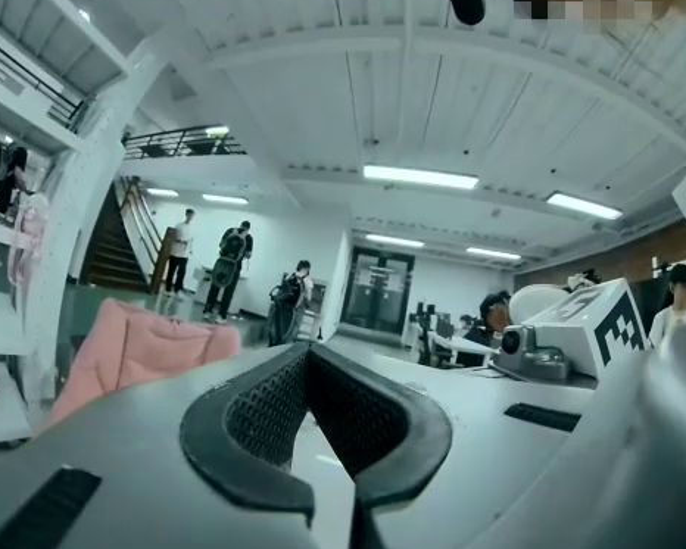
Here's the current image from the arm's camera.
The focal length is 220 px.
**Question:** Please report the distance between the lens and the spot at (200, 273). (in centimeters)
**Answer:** 363.9 centimeters

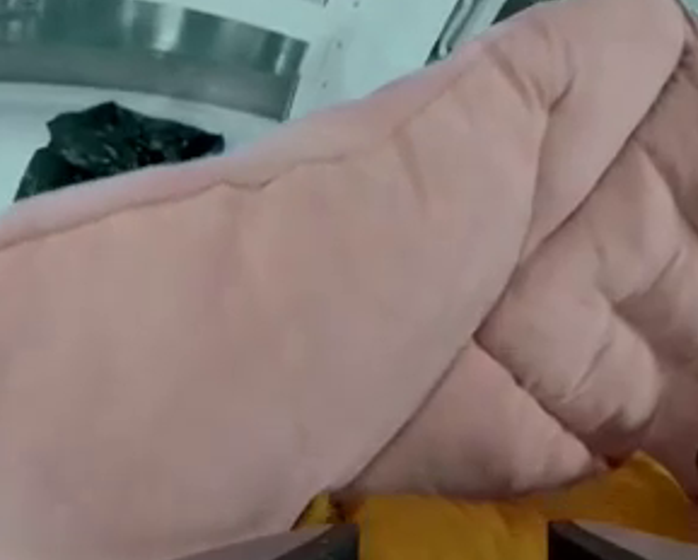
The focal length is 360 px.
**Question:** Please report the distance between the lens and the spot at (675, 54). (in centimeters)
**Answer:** 28.7 centimeters

